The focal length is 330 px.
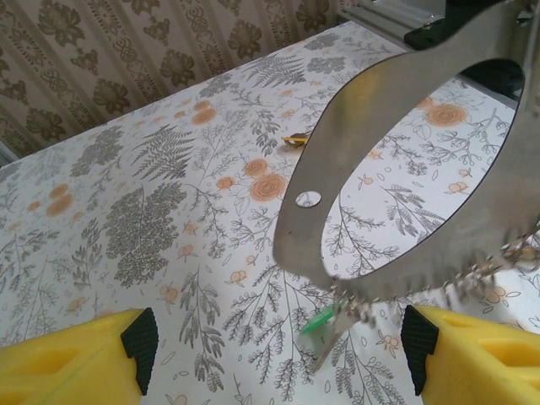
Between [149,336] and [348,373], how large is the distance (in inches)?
6.21

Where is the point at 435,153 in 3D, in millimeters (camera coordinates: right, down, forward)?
(156, -47, 313)

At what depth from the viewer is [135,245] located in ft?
1.143

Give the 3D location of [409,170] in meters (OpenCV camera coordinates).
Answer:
(0.129, -0.031, 0.308)

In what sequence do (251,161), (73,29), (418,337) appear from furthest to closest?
(73,29) > (251,161) > (418,337)

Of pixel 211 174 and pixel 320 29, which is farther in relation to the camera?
pixel 320 29

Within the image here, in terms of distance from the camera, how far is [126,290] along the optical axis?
30.8cm

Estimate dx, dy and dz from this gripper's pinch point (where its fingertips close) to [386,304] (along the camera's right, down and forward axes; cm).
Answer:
(7.8, 3.6, 13.5)

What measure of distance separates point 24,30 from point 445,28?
2.101 ft

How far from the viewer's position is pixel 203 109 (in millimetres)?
523

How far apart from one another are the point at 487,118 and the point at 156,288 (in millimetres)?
360

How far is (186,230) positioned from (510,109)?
13.74 inches

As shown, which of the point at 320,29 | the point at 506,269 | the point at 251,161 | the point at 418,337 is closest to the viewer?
the point at 418,337

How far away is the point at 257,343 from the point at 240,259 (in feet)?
0.260

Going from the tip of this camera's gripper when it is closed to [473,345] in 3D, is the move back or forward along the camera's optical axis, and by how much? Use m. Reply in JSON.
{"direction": "back", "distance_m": 0.025}

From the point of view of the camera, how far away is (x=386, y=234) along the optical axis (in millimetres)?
268

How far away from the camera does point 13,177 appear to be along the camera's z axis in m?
0.561

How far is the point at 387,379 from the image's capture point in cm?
19.8

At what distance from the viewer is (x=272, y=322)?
9.63 inches

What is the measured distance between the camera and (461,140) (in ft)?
1.033

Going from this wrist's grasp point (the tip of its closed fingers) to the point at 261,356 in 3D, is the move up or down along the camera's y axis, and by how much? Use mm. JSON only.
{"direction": "down", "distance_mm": 73}

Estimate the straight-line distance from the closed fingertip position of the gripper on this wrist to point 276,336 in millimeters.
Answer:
156

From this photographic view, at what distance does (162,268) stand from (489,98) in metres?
0.379

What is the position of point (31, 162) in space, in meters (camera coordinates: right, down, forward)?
(-0.431, -0.073, 0.581)

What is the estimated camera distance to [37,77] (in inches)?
22.95

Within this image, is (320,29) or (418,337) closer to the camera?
(418,337)

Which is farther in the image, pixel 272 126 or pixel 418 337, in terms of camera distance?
pixel 272 126
